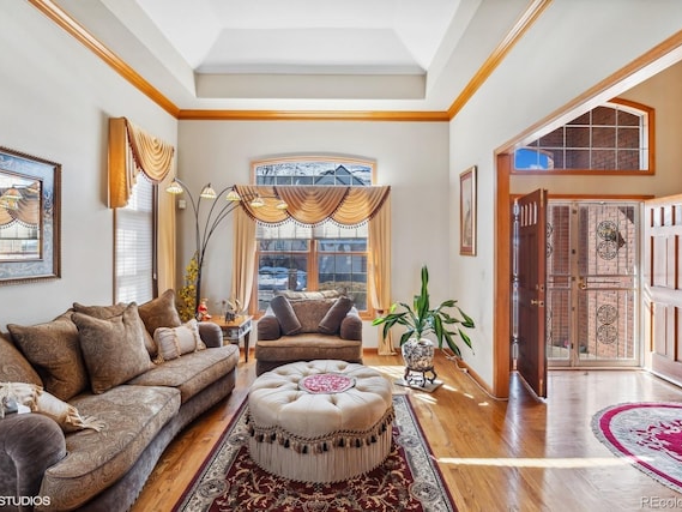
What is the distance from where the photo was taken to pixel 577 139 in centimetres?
475

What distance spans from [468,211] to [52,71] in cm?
412

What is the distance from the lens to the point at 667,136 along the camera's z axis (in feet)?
15.1

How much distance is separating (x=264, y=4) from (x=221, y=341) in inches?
130

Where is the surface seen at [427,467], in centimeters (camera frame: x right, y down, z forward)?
(56, 136, 249)

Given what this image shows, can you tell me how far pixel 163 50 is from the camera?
3782 millimetres

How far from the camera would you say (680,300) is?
13.5 feet

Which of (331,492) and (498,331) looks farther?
(498,331)

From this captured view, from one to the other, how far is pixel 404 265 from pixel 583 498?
333 centimetres

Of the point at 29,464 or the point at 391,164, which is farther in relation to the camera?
the point at 391,164

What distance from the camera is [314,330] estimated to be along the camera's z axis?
4.34 metres

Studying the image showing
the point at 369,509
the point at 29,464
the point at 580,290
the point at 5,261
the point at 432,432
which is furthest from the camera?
the point at 580,290

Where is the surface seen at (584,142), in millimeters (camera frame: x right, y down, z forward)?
(2970, -1391, 4752)

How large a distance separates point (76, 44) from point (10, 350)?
2478mm

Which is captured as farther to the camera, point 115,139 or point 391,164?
point 391,164

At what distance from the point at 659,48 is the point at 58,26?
3.93m

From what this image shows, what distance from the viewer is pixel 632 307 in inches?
186

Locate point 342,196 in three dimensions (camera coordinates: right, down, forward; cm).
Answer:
(1, -78, 504)

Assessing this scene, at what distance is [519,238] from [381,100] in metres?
2.28

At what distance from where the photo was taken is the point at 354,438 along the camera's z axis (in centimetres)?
232

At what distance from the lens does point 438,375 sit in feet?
14.3

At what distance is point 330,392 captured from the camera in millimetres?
2593

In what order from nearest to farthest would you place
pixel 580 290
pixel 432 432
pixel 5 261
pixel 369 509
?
pixel 369 509
pixel 5 261
pixel 432 432
pixel 580 290
